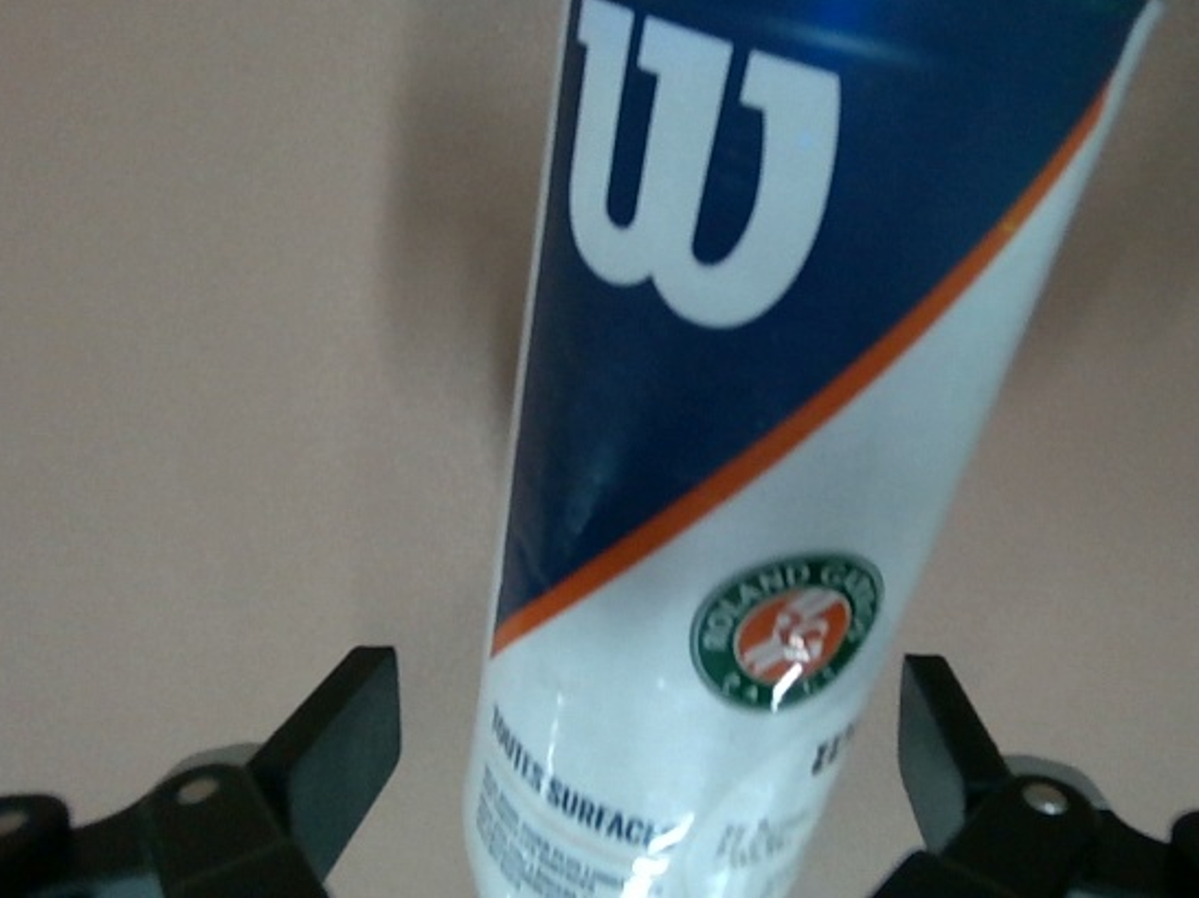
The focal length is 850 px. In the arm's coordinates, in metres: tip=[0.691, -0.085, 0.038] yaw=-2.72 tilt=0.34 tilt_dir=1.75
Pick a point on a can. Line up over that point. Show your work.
Can: at (846, 62)
Where the gripper would land: (651, 702)
Gap right in the image: about 0.029 m
Gap up in the image: about 0.118 m
Image right, in the arm's axes = (cos(yaw), sin(yaw)) = (cos(-2.72), sin(-2.72)) = (-0.912, -0.409)
Image up, in the arm's axes = (-sin(yaw), cos(yaw)) = (0.409, -0.912)
Move = gap right * image right + gap up * image up = 0.029 * (-0.912, -0.409) + 0.118 * (0.409, -0.912) = (0.022, -0.119) m
Target = tip + move = (0.691, -0.085) + (0.022, -0.119) = (0.713, -0.204) m
Distance to move = sqrt(0.022^2 + (-0.119)^2) = 0.121 m
Lined up already (within 0.02 m)? 0.121 >= 0.02, so no
